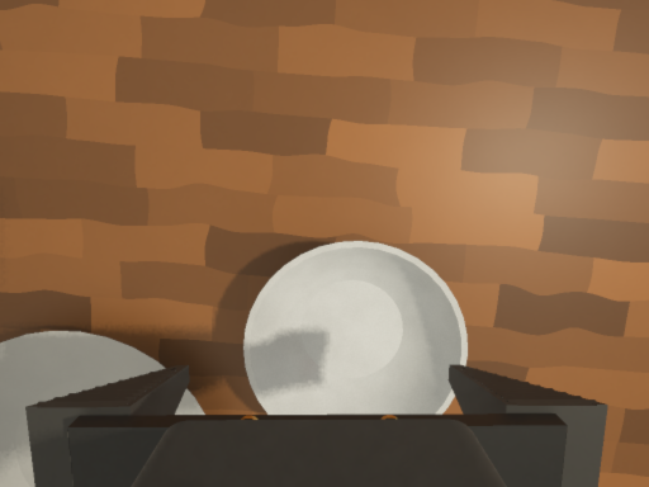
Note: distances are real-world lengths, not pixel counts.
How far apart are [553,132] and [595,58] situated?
0.042 metres

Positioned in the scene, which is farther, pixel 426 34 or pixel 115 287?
pixel 115 287

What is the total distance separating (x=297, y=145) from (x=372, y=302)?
0.096 m

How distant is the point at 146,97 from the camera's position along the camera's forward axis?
0.208 meters

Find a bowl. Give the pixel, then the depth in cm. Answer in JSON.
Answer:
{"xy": [354, 335], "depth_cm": 22.1}

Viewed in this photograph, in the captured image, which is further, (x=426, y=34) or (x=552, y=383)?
(x=552, y=383)

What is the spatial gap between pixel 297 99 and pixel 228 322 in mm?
131

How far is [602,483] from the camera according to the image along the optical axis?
0.236m

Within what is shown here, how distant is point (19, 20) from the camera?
203mm

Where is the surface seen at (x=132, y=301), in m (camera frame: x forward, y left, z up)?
(0.224, 0.111, -0.033)

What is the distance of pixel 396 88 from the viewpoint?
0.205m

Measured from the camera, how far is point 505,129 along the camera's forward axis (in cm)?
20.7

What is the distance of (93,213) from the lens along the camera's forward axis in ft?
0.712

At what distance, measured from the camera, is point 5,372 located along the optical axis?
21.6 cm

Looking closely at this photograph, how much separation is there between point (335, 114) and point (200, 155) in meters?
0.076

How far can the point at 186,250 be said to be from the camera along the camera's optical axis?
0.219 meters

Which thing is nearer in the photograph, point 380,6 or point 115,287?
point 380,6

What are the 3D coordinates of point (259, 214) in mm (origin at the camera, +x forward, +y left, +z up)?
(216, 36, 16)
